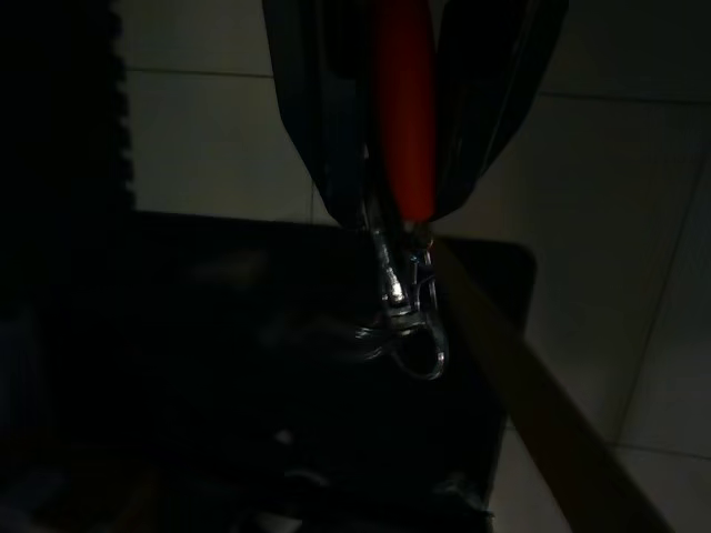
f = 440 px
Which is more close to camera, the point at (632, 392) or the point at (476, 499)? Reply in plain English. Answer: Of the point at (476, 499) and the point at (632, 392), the one nearer the lens is the point at (632, 392).
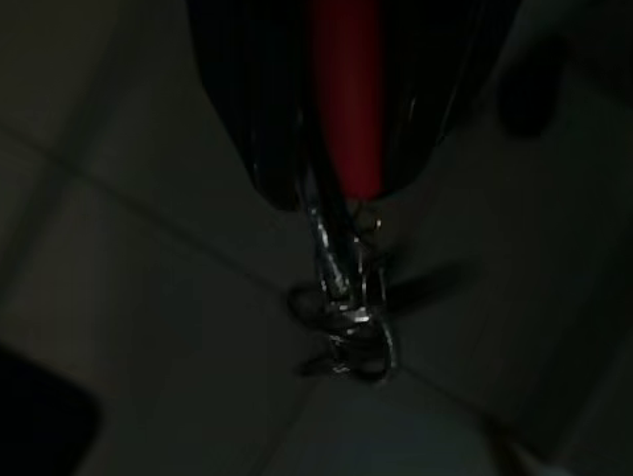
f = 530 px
Which is more close to camera, the point at (8, 214) or the red fob located at (346, 68)? Reply in plain English. Answer: Of the red fob located at (346, 68) and the point at (8, 214), the one nearer the lens is the red fob located at (346, 68).
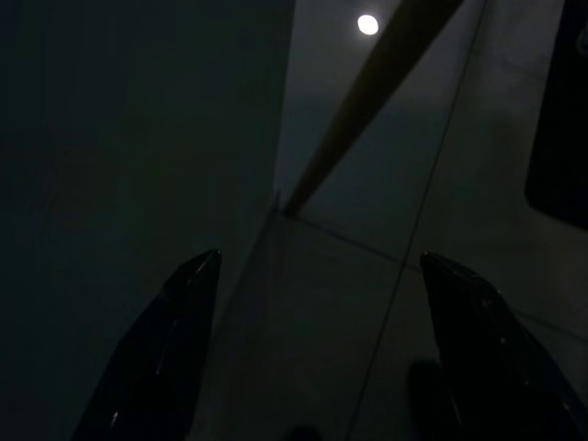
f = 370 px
Which is more close to camera, the point at (275, 207) or the point at (340, 414)? Reply in plain English. Answer: Of the point at (340, 414) and the point at (275, 207), the one nearer the lens is the point at (340, 414).
